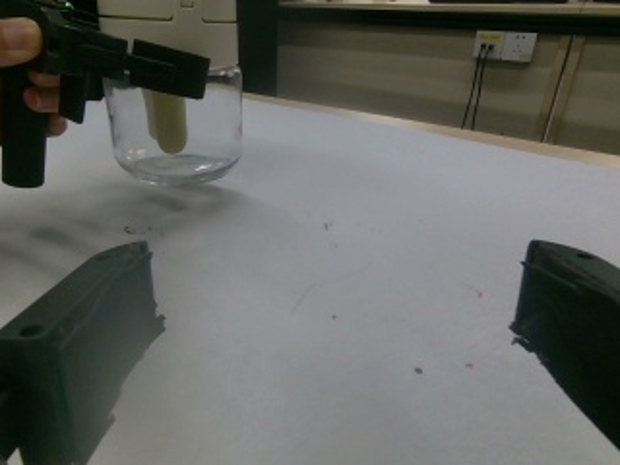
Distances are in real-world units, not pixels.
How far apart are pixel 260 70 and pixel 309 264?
1276mm

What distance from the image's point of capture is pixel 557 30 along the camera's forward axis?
1.14 meters

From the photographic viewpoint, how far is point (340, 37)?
1547mm

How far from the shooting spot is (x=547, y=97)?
51.67 inches

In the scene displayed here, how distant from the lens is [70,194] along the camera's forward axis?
0.32 m

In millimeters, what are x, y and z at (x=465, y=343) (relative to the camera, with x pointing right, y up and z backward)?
(70, -50, -190)

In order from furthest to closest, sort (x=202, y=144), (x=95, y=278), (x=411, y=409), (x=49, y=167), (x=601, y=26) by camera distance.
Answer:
(x=601, y=26) > (x=49, y=167) > (x=202, y=144) > (x=411, y=409) > (x=95, y=278)

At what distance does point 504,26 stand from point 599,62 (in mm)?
342

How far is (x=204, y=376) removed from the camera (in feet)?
0.57

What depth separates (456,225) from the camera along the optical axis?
28.1 cm

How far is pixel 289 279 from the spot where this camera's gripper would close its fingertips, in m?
0.12

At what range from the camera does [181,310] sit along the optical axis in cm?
20.9

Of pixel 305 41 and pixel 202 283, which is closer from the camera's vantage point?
pixel 202 283

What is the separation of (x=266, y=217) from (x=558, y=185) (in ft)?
0.76

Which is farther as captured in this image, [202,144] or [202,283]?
[202,144]

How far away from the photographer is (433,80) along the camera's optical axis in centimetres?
145.3

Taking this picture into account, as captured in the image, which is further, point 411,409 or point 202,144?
point 202,144

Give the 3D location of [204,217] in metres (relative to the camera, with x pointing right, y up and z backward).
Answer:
(-0.073, 0.010, -0.290)

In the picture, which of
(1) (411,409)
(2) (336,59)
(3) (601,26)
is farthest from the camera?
(2) (336,59)

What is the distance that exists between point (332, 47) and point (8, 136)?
1.51m

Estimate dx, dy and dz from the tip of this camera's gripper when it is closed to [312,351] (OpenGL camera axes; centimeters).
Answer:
(-0.4, -4.6, -7.3)

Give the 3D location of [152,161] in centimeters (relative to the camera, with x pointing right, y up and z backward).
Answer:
(-9.8, 4.4, -25.8)

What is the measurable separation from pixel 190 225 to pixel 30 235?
10.5 cm

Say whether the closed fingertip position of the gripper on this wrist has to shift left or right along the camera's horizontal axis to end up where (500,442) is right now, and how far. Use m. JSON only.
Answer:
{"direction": "right", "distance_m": 0.062}

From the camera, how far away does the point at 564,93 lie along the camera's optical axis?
1.29m

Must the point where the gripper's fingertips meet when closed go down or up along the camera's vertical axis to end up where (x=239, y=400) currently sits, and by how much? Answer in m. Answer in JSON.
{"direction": "down", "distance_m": 0.059}

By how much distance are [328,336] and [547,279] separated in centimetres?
11.9
